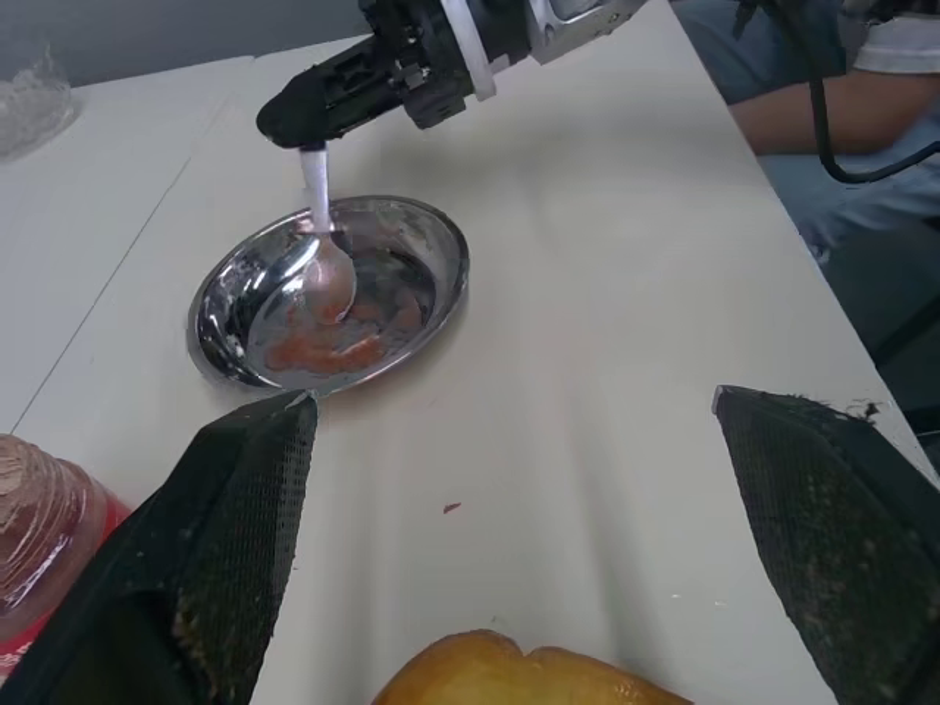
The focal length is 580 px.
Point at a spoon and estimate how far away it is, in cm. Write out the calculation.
Pixel: (331, 272)
Endpoints: (326, 148), (331, 323)
Size in the image = √((331 - 326)² + (323 - 148)²) = 175 px
True size ≈ 8.8 cm
Distance = focal length · true size / size in the image = 580 · 8.8 / 175 = 29.2 cm
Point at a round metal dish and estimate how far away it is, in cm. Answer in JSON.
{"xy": [246, 304], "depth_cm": 29.5}
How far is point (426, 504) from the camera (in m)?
0.215
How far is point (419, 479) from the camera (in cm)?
22.2
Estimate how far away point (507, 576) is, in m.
0.192
